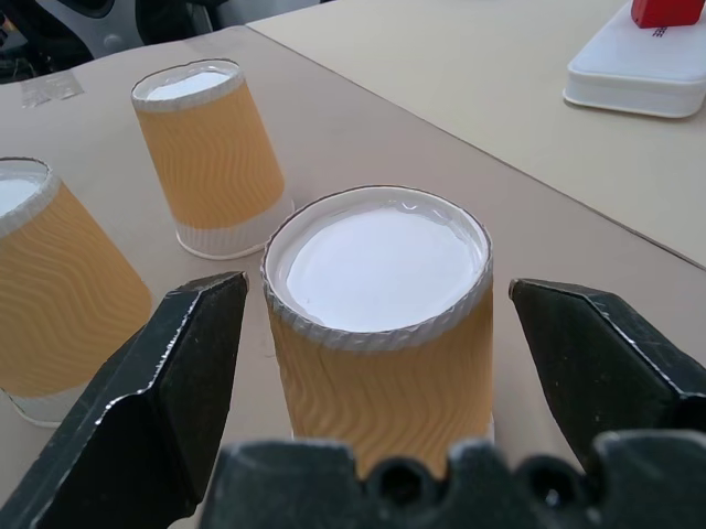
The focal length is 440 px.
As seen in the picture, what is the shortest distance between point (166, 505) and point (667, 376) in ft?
0.24

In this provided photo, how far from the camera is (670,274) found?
193 mm

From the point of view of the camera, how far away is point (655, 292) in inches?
7.36

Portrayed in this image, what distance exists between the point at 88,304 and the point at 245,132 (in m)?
0.10

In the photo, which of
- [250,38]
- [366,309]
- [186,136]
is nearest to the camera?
[366,309]

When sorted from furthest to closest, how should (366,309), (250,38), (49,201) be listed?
(250,38)
(49,201)
(366,309)

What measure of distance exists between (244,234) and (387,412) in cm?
15.8

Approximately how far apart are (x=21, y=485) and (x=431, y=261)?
0.08 m

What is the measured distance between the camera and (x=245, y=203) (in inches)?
8.81

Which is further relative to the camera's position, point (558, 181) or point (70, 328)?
point (558, 181)

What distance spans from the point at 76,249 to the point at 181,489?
0.12m

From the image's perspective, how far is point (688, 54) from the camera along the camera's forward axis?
30.6 centimetres

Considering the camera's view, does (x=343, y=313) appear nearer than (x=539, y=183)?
Yes

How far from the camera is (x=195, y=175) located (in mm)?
208

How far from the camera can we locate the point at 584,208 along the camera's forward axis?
0.773 feet

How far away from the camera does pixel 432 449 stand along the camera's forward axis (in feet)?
0.32

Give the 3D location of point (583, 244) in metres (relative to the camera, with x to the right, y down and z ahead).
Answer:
(0.116, -0.006, 0.214)

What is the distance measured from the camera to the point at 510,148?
11.54 inches

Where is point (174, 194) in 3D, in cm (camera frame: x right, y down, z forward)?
(-8.5, -3.1, 21.6)

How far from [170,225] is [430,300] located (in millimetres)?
223

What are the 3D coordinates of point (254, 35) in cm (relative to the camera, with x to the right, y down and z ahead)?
(-12.7, -30.4, 60.3)

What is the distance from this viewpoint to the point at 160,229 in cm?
26.6
